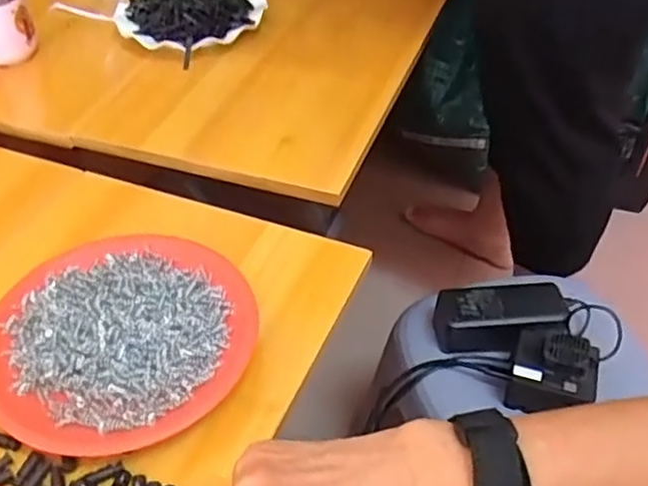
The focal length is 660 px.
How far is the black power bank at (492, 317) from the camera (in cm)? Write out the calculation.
Edge pixels: (432, 327), (569, 309)
Actual size ≈ 14.8 cm
Size in pixels = sqrt((569 - 432)^2 + (327 - 309)^2) = 138 px
Depth = focal length * actual size / size in pixels = 660 * 14.8 / 138 = 70.8 cm
